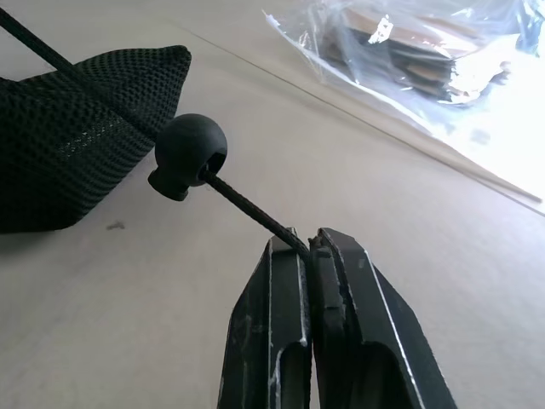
1. Measure the straight-line distance from the surface at (69,206) to the surface at (237,52).
Around 22 cm.
2. Measure the straight-line distance from the surface at (406,206) to the surface at (280,113).
Around 12 cm.
3. Measure the straight-line distance from the surface at (489,70) to the surface at (347,138).
Around 18 cm.
4. Depth reading at the surface at (406,206)?
Around 22 cm.
5. Say which is nearer to the lens: the surface at (489,70) or the surface at (347,138).
The surface at (347,138).
